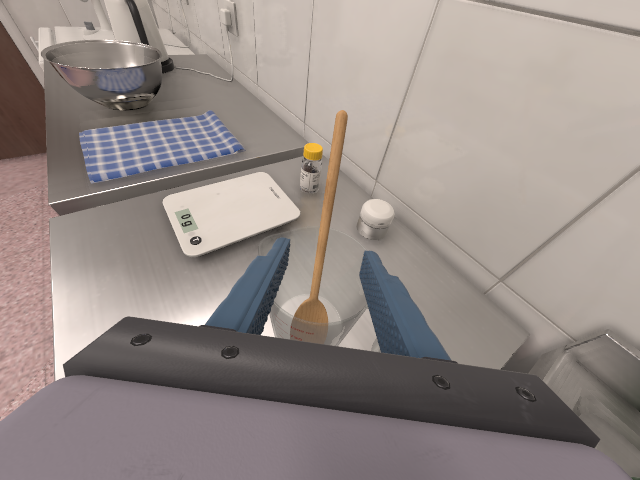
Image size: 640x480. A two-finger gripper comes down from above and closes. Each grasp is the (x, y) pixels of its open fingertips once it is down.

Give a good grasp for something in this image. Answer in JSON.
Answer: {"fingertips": [[297, 160], [326, 163]]}

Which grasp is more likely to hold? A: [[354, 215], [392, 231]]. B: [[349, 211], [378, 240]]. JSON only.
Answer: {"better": "A", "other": "slips"}

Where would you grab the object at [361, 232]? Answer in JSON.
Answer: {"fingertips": [[354, 212], [395, 227]]}

